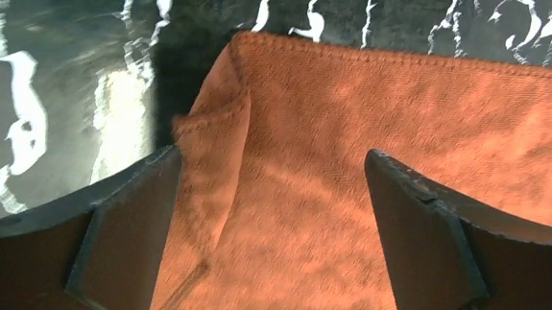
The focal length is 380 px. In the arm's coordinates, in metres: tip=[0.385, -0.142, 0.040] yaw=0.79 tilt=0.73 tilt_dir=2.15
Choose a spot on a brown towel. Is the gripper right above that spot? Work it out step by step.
Brown towel: pixel (273, 251)
Going straight down, the gripper lands at: (262, 141)
Offset right in the picture ~ 0.006 m
Offset up in the picture ~ -0.059 m
Picture right, in the arm's axes = (cos(yaw), sin(yaw)) = (cos(0.79), sin(0.79)) = (0.704, 0.710)
Picture up, in the arm's axes = (-sin(yaw), cos(yaw)) = (-0.710, 0.704)
Move = offset right * picture right + offset up * picture up = 0.006 * (0.704, 0.710) + (-0.059) * (-0.710, 0.704) = (0.046, -0.037) m
Goal = tip + move = (0.385, -0.142) + (0.046, -0.037) = (0.431, -0.179) m
Distance to move = sqrt(0.046**2 + (-0.037)**2) = 0.059 m
Lined up (within 0.02 m)? 0.059 >= 0.02, so no
